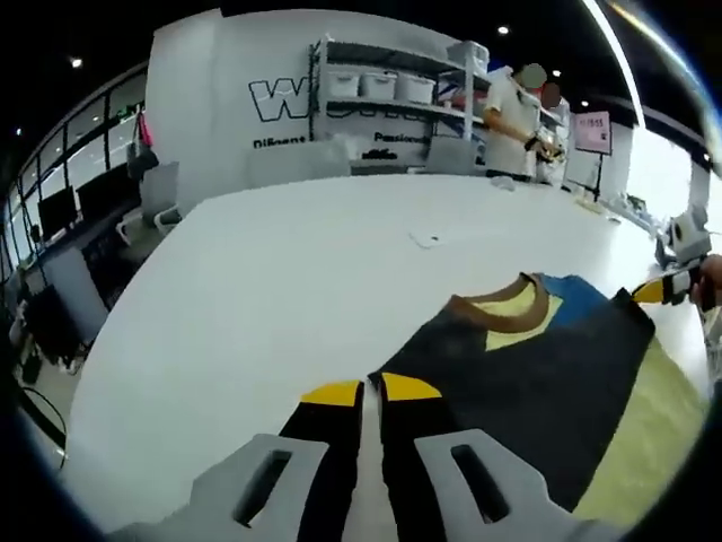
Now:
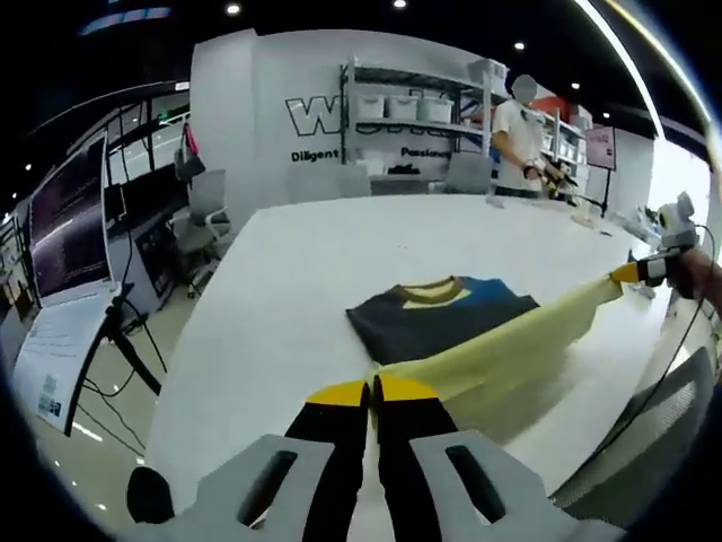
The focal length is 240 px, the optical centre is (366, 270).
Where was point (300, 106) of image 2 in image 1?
[264, 89]
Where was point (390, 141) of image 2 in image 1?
[363, 125]
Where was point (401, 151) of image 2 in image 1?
[374, 137]
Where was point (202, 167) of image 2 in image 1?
[155, 161]
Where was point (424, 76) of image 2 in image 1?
[403, 54]
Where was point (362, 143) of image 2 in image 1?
[332, 128]
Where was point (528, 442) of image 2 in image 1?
out of view
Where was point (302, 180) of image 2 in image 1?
[264, 159]
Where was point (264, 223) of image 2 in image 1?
[209, 214]
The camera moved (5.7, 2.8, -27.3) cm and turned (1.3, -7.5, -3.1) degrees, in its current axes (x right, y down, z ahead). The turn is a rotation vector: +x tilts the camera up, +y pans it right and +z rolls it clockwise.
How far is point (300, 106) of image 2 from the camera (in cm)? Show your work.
Match in image 1: (264, 89)
Lens distortion: too large to triangulate
Depth ≈ 208.1 cm
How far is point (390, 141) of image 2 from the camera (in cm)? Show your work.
Match in image 1: (363, 125)
Lens distortion: too large to triangulate
Depth ≈ 253.1 cm
